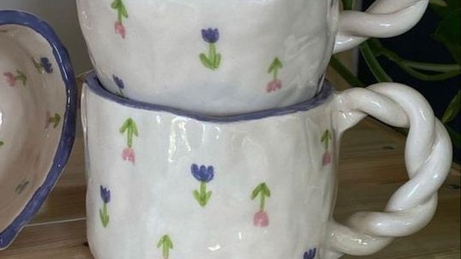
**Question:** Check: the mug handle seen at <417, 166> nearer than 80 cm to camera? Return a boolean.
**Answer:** True

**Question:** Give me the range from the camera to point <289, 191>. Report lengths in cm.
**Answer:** 43.0 cm.

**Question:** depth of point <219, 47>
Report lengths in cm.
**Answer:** 40.8 cm.

